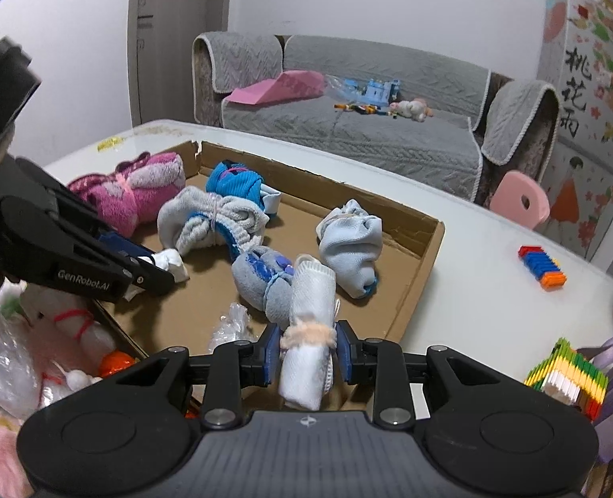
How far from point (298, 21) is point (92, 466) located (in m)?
2.081

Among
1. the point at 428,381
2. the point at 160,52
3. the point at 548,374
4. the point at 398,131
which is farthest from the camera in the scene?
the point at 160,52

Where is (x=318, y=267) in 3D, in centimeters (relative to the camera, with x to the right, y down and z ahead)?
(0.6, 1.0, 15.3)

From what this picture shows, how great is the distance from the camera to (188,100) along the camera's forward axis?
1.809 metres

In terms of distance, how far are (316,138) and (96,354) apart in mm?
1119

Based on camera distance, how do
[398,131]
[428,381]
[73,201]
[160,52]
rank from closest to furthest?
[428,381]
[73,201]
[398,131]
[160,52]

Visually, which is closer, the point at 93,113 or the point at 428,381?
the point at 428,381

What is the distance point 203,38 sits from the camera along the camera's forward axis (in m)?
1.105

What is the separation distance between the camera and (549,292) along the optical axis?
0.836 ft

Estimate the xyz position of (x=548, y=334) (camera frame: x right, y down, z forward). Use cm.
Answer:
(23.3, 7.9, 20.7)

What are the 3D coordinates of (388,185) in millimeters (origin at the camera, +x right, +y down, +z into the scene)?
(116, -91, 409)

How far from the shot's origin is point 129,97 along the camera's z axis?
1328 mm

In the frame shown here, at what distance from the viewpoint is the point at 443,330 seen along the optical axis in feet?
0.695

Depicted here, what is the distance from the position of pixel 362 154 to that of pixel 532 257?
0.864 meters

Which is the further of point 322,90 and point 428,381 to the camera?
point 322,90

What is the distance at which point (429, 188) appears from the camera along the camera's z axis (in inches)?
16.43

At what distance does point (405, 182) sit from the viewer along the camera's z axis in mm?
427

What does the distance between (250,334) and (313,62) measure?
172.9 centimetres

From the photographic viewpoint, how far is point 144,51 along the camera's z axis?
1.304m

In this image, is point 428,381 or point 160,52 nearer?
point 428,381

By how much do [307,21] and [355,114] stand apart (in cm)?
96.0

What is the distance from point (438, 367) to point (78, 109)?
1.745 m

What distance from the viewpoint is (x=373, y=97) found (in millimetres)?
1297
